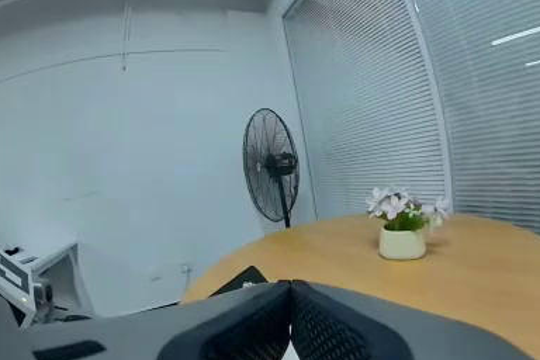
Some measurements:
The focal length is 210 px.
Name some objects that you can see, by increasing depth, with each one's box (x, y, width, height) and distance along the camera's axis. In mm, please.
white flower pot: [380, 228, 46, 32], 502 mm
black standing fan: [243, 108, 57, 120], 1464 mm

